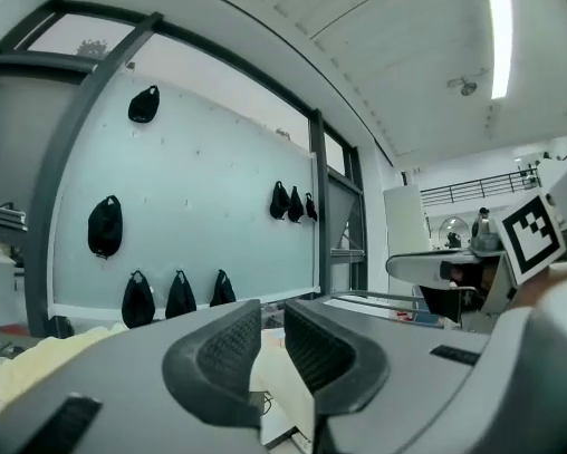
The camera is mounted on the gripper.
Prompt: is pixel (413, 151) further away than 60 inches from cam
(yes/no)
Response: yes

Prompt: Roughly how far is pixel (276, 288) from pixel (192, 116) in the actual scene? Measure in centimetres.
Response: about 119.1 centimetres

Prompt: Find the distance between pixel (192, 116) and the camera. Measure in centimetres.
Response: about 77.6 centimetres

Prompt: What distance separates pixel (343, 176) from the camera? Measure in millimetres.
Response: about 1748 millimetres

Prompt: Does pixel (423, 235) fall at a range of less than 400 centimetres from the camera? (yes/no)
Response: yes

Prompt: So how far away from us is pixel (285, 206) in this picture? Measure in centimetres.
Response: about 112.4 centimetres

